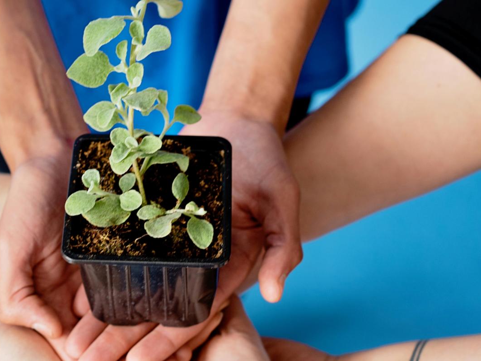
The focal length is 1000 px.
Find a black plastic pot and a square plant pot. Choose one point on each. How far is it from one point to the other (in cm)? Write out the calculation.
Black plastic pot: pixel (152, 275), depth ≈ 53.1 cm
Square plant pot: pixel (143, 258), depth ≈ 50.8 cm
Gap in the image plane ≈ 1.2 cm
Depth gap = 53.1 − 50.8 = 2.3 cm
Straight-line distance = √(gap in the image plane² + depth gap²) = √(1.2² + 2.3²) = 2.6 cm
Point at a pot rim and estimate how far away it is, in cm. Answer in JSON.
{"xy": [158, 260], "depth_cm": 50.6}
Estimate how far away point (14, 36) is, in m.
0.66
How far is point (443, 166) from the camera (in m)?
0.73
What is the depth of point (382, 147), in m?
0.72
